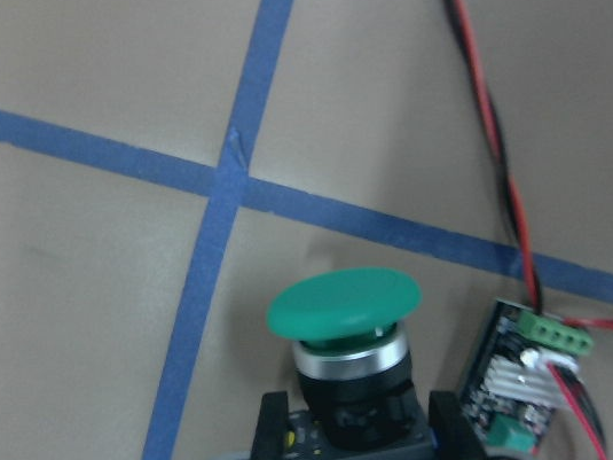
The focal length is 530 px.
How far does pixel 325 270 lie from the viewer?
177 millimetres

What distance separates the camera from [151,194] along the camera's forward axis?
17.4 centimetres

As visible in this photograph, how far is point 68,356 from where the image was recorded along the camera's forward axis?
0.588 ft

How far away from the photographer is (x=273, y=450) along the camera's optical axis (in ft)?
0.395

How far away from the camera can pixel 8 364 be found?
17.9 cm

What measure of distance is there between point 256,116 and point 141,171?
4.1 centimetres

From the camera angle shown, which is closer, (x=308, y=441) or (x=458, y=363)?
(x=308, y=441)

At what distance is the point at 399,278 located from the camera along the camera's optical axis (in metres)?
0.144

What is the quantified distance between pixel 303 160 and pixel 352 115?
0.070 feet

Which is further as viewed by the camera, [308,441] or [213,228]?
[213,228]

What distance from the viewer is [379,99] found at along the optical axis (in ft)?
0.562

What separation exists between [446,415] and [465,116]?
0.094 m

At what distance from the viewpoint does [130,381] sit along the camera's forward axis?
180mm

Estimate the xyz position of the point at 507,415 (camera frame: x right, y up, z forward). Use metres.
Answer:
(0.067, -0.062, 0.177)

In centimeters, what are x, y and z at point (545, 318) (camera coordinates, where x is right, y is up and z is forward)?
(7.7, -2.8, 16.9)

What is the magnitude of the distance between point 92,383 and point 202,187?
0.076 meters

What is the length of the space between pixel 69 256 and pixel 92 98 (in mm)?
52

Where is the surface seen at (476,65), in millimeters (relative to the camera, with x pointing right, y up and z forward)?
(53, 52, 167)

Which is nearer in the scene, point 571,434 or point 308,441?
point 308,441

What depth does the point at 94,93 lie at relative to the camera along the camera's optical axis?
170mm

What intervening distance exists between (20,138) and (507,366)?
0.172 meters
